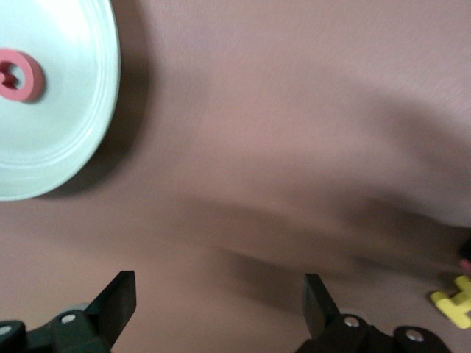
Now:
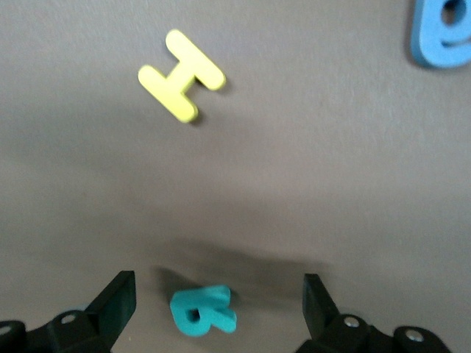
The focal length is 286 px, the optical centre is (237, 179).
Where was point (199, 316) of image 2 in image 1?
out of view
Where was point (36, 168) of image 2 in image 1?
hidden
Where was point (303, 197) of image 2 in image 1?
out of view
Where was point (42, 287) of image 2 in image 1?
out of view
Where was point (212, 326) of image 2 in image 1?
out of view
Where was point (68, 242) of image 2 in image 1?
out of view
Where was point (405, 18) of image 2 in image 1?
out of view
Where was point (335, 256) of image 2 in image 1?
out of view
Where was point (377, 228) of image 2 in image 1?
out of view
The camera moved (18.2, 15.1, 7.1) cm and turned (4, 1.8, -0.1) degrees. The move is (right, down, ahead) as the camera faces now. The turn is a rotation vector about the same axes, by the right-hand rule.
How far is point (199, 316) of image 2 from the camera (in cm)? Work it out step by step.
In image 1: out of view, so can't triangulate
Depth by eye ≈ 16.2 cm
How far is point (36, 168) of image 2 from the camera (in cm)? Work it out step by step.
In image 1: hidden, so can't triangulate
Depth by eye ≈ 15.3 cm
